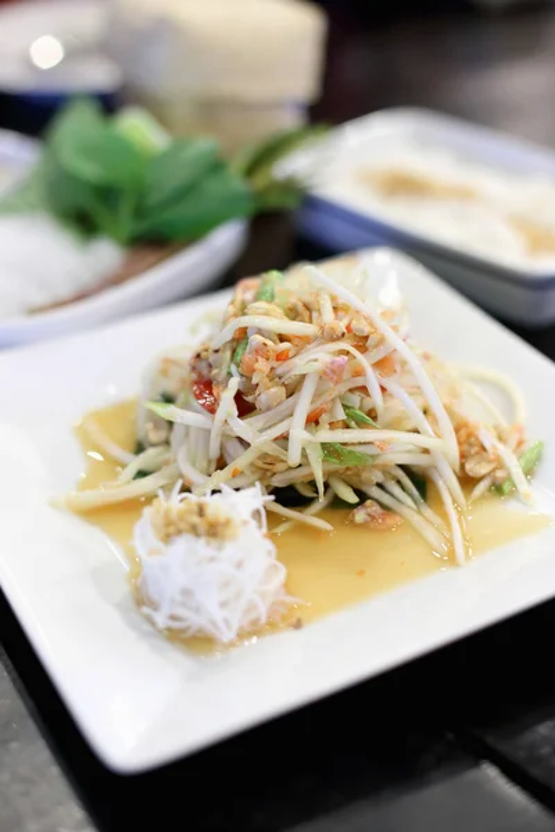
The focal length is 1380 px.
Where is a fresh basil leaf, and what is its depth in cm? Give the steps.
Position in the image: (199, 210)
Opposite edges: (135, 237), (247, 187)
Size in pixels = √((247 − 135)² + (237 − 187)²) = 123 px
Physical size ≈ 7.0 cm
Depth = focal length × physical size ÷ size in pixels = 1380 × 7.0 ÷ 123 = 78.5 cm
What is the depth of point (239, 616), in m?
0.522
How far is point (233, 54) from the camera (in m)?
0.882
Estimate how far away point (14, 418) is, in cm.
62.4
